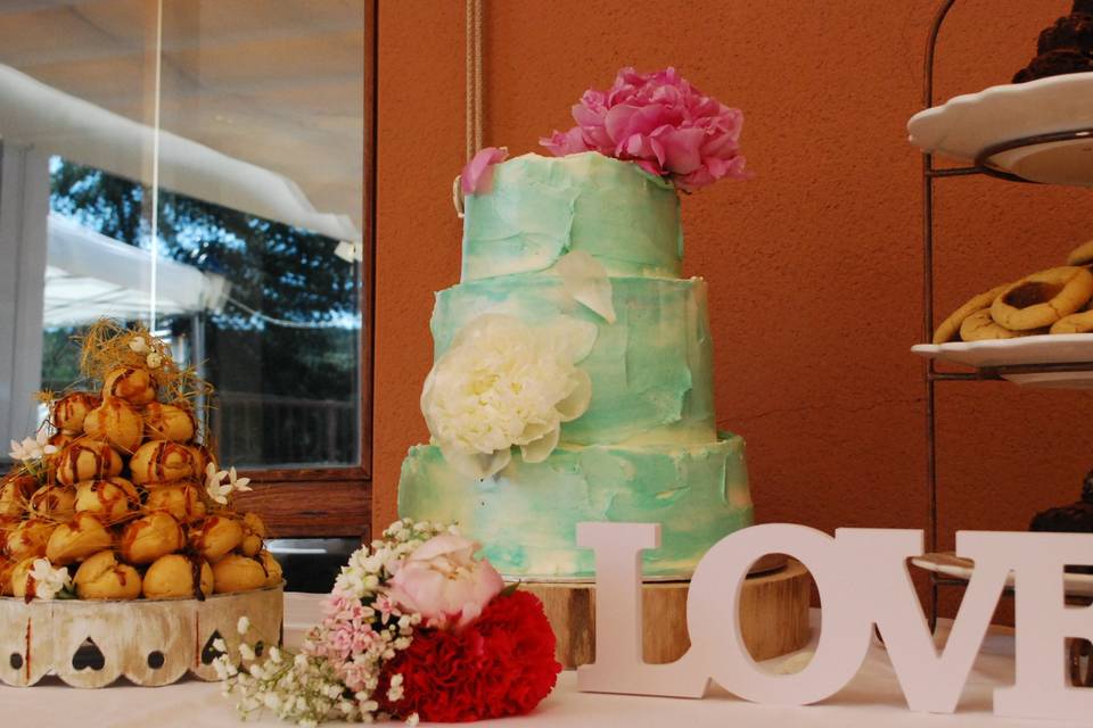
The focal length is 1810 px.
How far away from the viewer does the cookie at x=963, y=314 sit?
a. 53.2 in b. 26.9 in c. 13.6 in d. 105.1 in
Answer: a
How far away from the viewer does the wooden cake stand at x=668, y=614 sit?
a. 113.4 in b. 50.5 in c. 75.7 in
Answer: b
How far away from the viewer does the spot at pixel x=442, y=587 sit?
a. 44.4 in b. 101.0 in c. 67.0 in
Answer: a
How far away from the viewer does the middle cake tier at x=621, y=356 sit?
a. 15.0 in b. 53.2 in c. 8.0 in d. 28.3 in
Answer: b
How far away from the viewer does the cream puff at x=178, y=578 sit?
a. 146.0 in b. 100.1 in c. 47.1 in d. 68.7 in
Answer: c
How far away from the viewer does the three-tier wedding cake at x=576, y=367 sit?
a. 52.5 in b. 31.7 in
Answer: a
